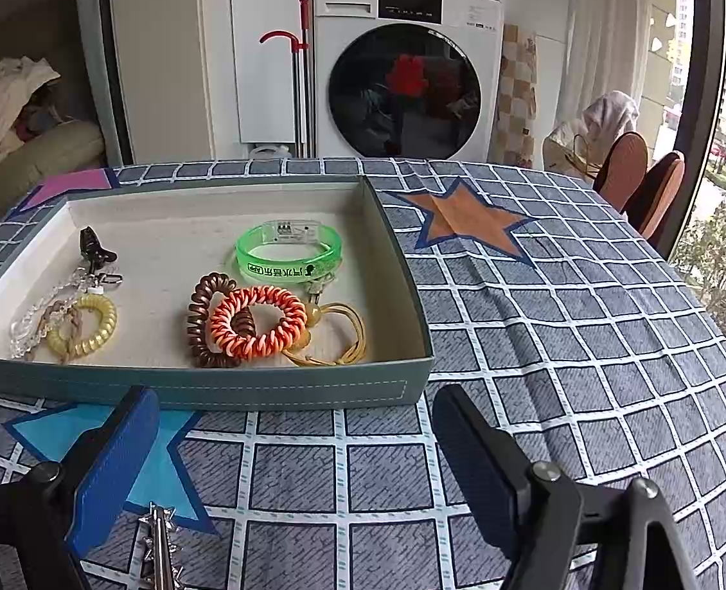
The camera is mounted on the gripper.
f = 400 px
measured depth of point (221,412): 7.3 in
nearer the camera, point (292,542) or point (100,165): Point (292,542)
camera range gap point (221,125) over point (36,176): 15.6 in
